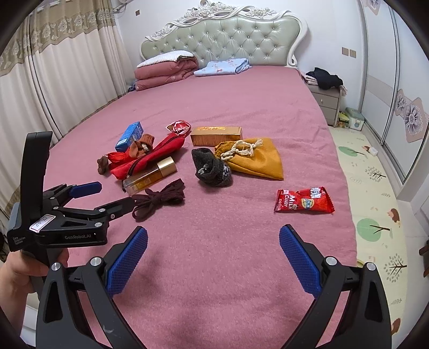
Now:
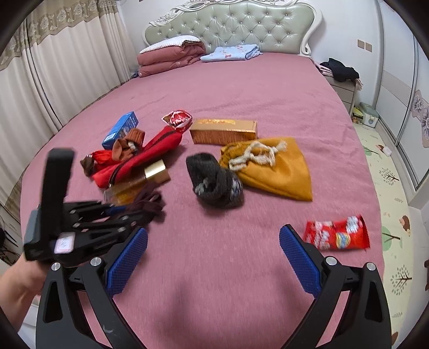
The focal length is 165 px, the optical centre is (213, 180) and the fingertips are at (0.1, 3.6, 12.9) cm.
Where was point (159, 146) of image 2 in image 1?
[168, 146]
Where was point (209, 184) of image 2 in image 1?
[208, 168]
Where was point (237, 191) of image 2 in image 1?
[227, 172]
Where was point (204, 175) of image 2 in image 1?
[204, 162]
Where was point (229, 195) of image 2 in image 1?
[221, 175]
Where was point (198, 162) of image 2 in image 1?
[200, 152]
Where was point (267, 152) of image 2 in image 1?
[248, 148]
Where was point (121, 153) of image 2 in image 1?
[137, 152]
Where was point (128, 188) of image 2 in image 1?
[144, 176]
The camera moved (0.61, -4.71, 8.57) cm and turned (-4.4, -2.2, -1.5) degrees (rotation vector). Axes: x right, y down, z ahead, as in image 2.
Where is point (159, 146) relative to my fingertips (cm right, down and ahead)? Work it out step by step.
Match in image 1: (168, 146)
Lens distortion: small
Without the rotation = (168, 146) rotated by (4.4, 2.2, 1.5) degrees = (175, 132)
Disparity in x = 175 - 159 = 16 px
Pixels from centre = 175 - 213 = -38 px
Depth = (focal length * move right - pixels from centre * move ahead) / disparity = (165 * 0.61 - (-38) * 8.57) / 16 = (100.65 - (-325.66)) / 16 = 426.31 / 16 = 26.6 cm
Right of the camera ~ -9.3 cm
Down from the camera ~ -5.7 cm
From the fingertips = (right, down, depth) - fingertips = (-9.3, -5.7, 26.6) - (0.1, 3.6, 12.9) = (-9.4, -9.3, 13.7) cm
Between the fingers? no
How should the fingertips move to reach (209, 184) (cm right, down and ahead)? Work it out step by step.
Match in image 1: (208, 168)
Lens distortion: small
Without the rotation = (208, 168) rotated by (4.4, 2.2, 1.5) degrees = (215, 155)
Disparity in y = 155 - 184 = -29 px
Pixels from centre = 155 - 180 = -25 px
Depth = (focal length * move down - pixels from centre * move ahead) / disparity = (165 * (-4.71) - (-25) * 8.57) / (-29) = (-777.15 - (-214.25)) / (-29) = -562.9 / (-29) = 19.4 cm
Right of the camera = (x - centre x) * depth / focal length = (209 - 213) * 19.4 / 165 = -0.5 cm
Down from the camera = (y - centre y) * depth / focal length = (184 - 180) * 19.4 / 165 = 0.5 cm
From the fingertips = (right, down, depth) - fingertips = (-0.5, 0.5, 19.4) - (0.1, 3.6, 12.9) = (-0.6, -3.1, 6.5) cm
Between the fingers? no
